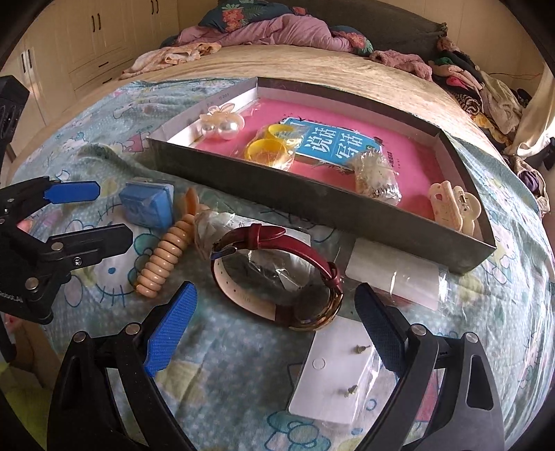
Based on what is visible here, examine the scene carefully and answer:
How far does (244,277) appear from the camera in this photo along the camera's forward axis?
4.89 inches

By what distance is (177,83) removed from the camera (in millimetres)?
388

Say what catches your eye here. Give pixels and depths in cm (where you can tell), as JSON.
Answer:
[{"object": "tan bead bracelet", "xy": [167, 257]}, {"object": "pearl clip", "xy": [222, 126], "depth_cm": 19.6}, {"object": "shallow box", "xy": [277, 201], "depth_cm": 14.5}, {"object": "earring card", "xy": [332, 374], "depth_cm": 9.2}, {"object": "red-strap watch", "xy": [284, 273], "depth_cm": 11.5}, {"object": "blue box", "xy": [149, 205], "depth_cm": 12.4}]

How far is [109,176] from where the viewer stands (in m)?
0.174

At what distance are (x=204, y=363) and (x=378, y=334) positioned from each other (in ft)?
0.302

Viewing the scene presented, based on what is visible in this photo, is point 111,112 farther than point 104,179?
Yes

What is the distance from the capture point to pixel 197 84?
0.361 meters

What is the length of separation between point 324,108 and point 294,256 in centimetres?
25.8

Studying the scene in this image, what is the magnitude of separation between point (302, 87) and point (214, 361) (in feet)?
1.113

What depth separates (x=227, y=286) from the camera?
111 millimetres

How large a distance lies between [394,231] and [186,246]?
0.446 feet

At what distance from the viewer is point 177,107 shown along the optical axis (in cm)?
26.0

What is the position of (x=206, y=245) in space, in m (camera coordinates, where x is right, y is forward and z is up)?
(-0.041, 0.120, -0.010)

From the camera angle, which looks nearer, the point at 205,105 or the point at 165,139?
the point at 165,139

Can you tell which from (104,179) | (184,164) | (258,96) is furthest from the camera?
(258,96)

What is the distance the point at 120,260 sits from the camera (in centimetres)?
12.9

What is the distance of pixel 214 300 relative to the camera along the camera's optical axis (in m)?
0.118

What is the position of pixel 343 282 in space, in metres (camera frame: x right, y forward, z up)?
(0.041, 0.123, -0.033)
